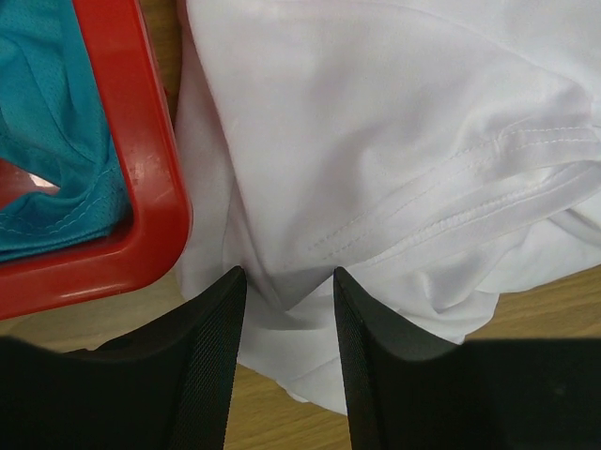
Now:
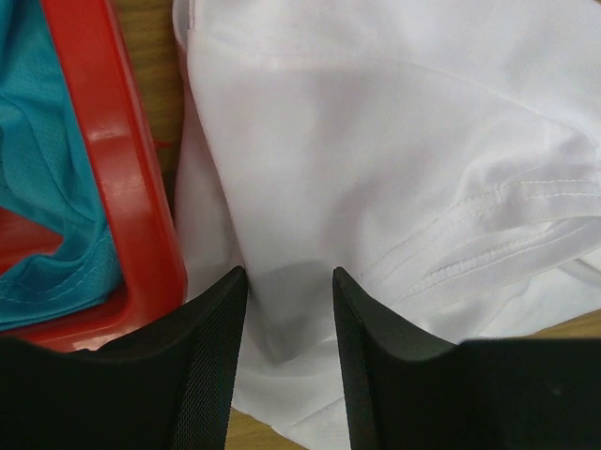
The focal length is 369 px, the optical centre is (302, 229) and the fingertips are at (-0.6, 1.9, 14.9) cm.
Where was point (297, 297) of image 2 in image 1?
[299, 248]
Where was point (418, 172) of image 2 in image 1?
[414, 119]
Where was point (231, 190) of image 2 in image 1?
[232, 136]
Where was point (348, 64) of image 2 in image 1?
[348, 10]
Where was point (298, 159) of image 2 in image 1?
[297, 106]
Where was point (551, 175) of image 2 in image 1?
[548, 124]
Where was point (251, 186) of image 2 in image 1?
[253, 133]
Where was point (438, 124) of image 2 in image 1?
[437, 72]
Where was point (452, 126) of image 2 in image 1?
[450, 74]
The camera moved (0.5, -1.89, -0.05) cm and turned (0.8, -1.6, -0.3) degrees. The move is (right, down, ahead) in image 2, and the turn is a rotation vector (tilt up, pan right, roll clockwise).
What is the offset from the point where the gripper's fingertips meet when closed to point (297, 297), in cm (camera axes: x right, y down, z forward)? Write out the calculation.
In image 1: (299, 248)
Lens distortion: small
Corrected for the turn = (299, 248) rotated by (-0.8, 1.6, 0.3) degrees = (309, 253)
Disparity in y = 253 − 297 = -44 px
Pixels from centre = 253 − 229 = 24 px
Depth = (focal length × move down − pixels from centre × move ahead) ÷ disparity = (369 × (-1.89) − 24 × (-0.05)) ÷ (-44) = (-697.41 − (-1.2)) ÷ (-44) = -696.21 ÷ (-44) = 15.8 cm
Right of the camera = (x − centre x) × depth ÷ focal length = (297 − 302) × 15.8 ÷ 369 = -0.2 cm
Down from the camera = (y − centre y) × depth ÷ focal length = (297 − 229) × 15.8 ÷ 369 = 2.9 cm
Offset = (right, down, depth) − fingertips = (-0.2, 2.9, 15.8) − (-0.6, 1.9, 14.9) = (0.4, 1.0, 0.9) cm
Would the fingertips close on that exact spot? maybe
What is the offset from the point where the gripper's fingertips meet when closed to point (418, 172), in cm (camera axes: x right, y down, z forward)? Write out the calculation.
In image 1: (414, 119)
Lens distortion: small
Corrected for the turn = (414, 119) rotated by (-0.8, 1.6, 0.3) degrees = (425, 124)
Disparity in y = 124 − 172 = -48 px
Pixels from centre = 124 − 229 = -105 px
Depth = (focal length × move down − pixels from centre × move ahead) ÷ disparity = (369 × (-1.89) − (-105) × (-0.05)) ÷ (-48) = (-697.41 − 5.25) ÷ (-48) = -702.66 ÷ (-48) = 14.6 cm
Right of the camera = (x − centre x) × depth ÷ focal length = (418 − 302) × 14.6 ÷ 369 = 4.6 cm
Down from the camera = (y − centre y) × depth ÷ focal length = (172 − 229) × 14.6 ÷ 369 = -2.3 cm
Offset = (right, down, depth) − fingertips = (4.6, -2.3, 14.6) − (-0.6, 1.9, 14.9) = (5.2, -4.2, -0.3) cm
Would the fingertips close on that exact spot? no
